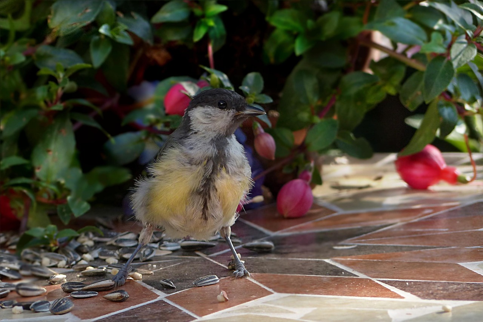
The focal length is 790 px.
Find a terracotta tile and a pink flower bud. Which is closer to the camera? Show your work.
Terracotta tile: at (367, 219), depth ≈ 35.3 cm
Pink flower bud: at (427, 169), depth ≈ 38.9 cm
Depths: 35.3 < 38.9
Answer: terracotta tile
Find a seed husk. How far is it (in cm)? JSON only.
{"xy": [196, 245], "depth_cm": 31.1}
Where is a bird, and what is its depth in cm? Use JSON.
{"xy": [196, 176], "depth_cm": 26.7}
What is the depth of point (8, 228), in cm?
36.1
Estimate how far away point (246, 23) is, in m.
0.397
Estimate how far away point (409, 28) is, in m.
0.329
